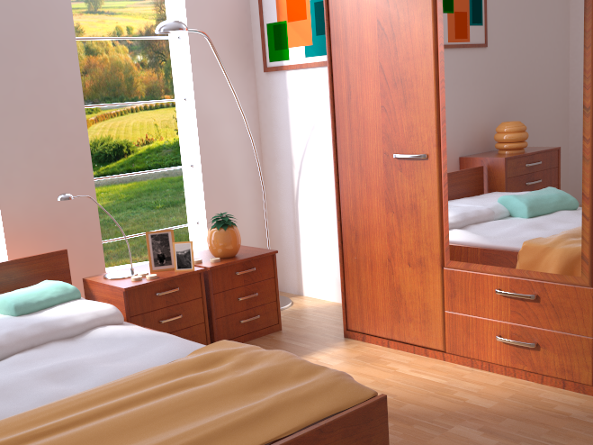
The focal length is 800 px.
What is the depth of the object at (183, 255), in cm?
374.5
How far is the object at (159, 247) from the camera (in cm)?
378.3
